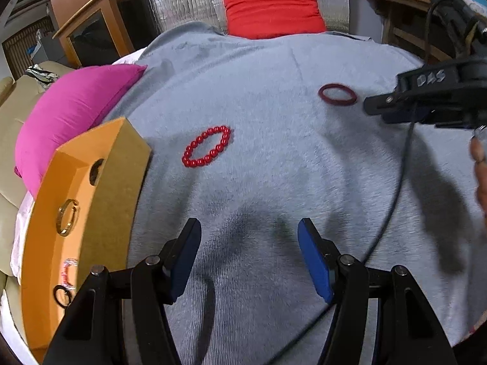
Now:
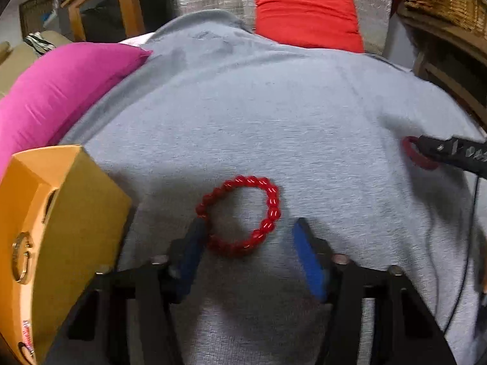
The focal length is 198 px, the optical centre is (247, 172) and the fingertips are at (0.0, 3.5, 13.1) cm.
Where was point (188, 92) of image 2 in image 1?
[178, 91]
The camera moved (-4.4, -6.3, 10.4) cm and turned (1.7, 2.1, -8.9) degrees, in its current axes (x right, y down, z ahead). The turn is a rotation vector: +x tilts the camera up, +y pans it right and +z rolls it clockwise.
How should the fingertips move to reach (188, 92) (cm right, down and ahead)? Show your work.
In image 1: (178, 91)
Lens distortion: too large to triangulate
Estimated depth ~ 25.4 cm
Right of the camera ~ -8.4 cm
Down from the camera ~ -11.3 cm
From the fingertips = (right, down, depth) - fingertips = (-8.4, -11.3, 25.4) - (0.0, 3.5, 13.1) = (-8.4, -14.8, 12.3) cm
Would closing now pinch that exact spot? no
